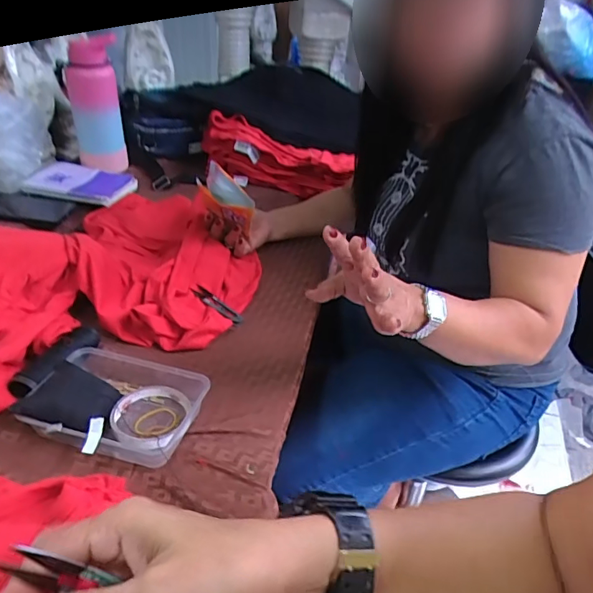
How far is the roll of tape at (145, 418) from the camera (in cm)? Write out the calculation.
Edge pixels: (109, 418), (192, 418)
Real size ≈ 9.0 cm
Size in pixels = 192 - 109 = 83 px
Focal length ≈ 490 px
Depth = focal length · real size / size in pixels = 490 · 9.0 / 83 = 53.1 cm
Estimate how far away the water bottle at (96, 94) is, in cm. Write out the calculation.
Edge pixels: (87, 37), (101, 170)
Real size ≈ 27.0 cm
Size in pixels = √((101 - 87)² + (170 - 37)²) = 134 px
Depth = focal length · real size / size in pixels = 490 · 27.0 / 134 = 98.7 cm
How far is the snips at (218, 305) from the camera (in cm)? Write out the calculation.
Edge pixels: (194, 289), (240, 323)
Real size ≈ 8.5 cm
Size in pixels = √((240 - 194)² + (323 - 289)²) = 57 px
Depth = focal length · real size / size in pixels = 490 · 8.5 / 57 = 73.1 cm
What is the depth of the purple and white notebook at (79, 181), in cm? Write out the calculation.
Edge pixels: (33, 174), (135, 191)
Real size ≈ 20.3 cm
Size in pixels = √((135 - 33)² + (191 - 174)²) = 103 px
Depth = focal length · real size / size in pixels = 490 · 20.3 / 103 = 96.6 cm
